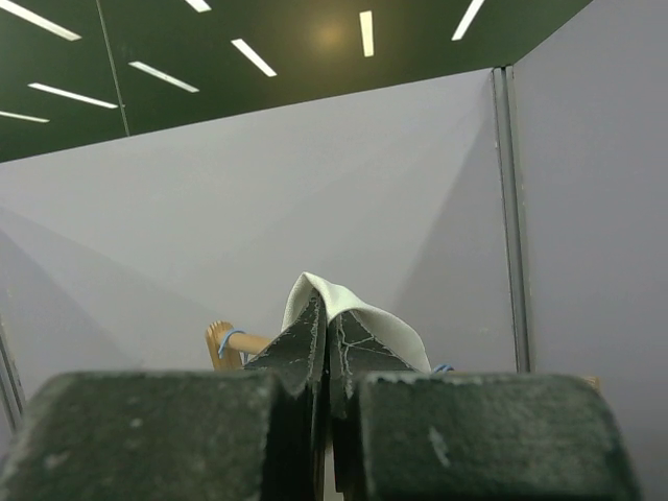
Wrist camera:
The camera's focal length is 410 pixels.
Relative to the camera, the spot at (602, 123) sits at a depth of 51 cm.
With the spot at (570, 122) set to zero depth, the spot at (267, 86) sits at 255 cm.
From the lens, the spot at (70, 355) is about 95 cm away.
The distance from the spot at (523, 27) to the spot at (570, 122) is 283 cm.
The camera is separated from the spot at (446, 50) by 302 cm.
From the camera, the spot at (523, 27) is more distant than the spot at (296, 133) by 205 cm.
